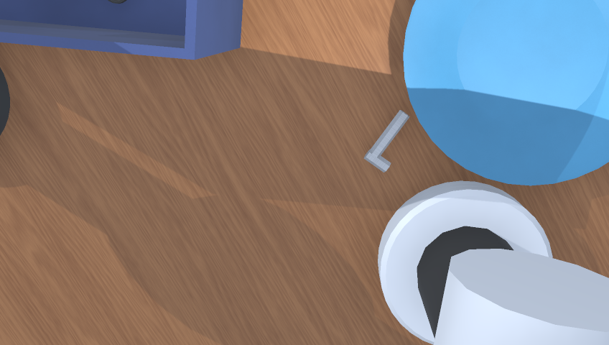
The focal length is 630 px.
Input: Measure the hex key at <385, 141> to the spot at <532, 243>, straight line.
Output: Approx. 13.7 cm
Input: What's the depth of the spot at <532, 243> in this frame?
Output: Approx. 48.5 cm
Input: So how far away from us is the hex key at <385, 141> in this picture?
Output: Approx. 49.8 cm
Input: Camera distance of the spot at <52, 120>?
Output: Approx. 51.4 cm
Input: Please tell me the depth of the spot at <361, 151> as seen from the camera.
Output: Approx. 50.9 cm
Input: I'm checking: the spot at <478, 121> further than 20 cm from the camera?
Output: Yep
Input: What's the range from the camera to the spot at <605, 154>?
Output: Approx. 48.1 cm
